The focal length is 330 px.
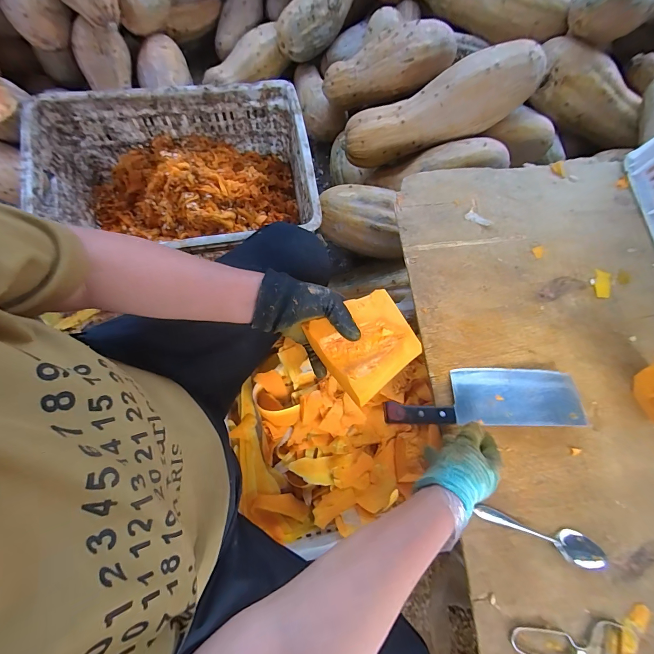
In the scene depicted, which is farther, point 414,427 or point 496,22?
point 496,22

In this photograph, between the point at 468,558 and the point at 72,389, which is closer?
the point at 72,389

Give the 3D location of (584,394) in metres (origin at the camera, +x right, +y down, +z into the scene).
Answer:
(0.375, 0.098, 0.478)

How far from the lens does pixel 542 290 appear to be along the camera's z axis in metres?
0.520

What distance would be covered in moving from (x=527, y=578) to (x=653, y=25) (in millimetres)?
1083

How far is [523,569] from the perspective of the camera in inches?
16.55

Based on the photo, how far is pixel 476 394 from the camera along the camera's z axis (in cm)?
46.8

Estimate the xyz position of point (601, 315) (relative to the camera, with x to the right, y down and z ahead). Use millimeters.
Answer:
(429, -18, 513)

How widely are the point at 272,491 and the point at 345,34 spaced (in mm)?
1132

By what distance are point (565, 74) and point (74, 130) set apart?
3.317 ft

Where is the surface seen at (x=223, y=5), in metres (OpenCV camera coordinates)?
(-0.279, -0.866, 0.881)

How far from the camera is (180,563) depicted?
0.216 meters

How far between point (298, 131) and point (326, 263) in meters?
0.380

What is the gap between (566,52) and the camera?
67.6 centimetres

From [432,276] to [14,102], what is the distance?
34.58 inches

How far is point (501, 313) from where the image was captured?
511 millimetres

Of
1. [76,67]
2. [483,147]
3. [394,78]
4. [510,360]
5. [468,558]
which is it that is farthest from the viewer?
[76,67]

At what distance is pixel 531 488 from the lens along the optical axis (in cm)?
44.5

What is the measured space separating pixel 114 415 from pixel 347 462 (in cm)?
41.6

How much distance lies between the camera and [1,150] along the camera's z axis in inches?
27.76

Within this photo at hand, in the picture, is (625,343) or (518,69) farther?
(518,69)

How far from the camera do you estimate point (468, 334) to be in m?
0.501

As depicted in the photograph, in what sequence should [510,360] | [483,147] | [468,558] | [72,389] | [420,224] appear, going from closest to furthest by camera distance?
1. [72,389]
2. [468,558]
3. [510,360]
4. [420,224]
5. [483,147]
